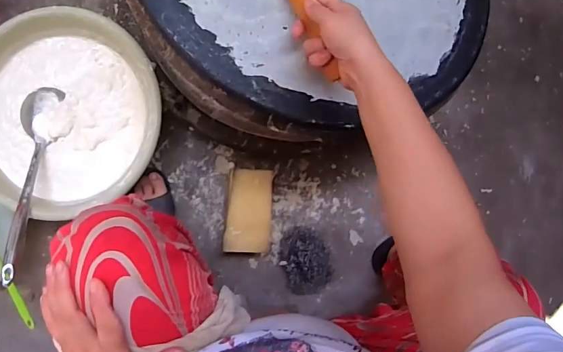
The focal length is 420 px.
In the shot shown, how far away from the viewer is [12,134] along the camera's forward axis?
605 millimetres

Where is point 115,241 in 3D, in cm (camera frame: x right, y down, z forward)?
(-12.9, 5.7, 31.6)

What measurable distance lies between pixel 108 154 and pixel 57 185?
0.106 metres

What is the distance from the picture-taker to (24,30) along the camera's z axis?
54.0 centimetres

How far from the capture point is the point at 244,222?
70.6cm

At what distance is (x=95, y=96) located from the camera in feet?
2.098

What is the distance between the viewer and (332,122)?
0.507 meters

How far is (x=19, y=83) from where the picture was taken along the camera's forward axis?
597 millimetres

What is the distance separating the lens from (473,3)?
1.929 feet

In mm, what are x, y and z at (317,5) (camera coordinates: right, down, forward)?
(46, -187, 444)

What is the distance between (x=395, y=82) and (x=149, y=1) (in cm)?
30.1

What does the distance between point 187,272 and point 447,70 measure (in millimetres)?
441

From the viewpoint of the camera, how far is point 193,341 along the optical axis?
366 millimetres

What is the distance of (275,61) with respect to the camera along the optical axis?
484 mm

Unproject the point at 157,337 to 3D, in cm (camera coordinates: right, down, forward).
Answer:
(-10.0, 15.0, 34.5)
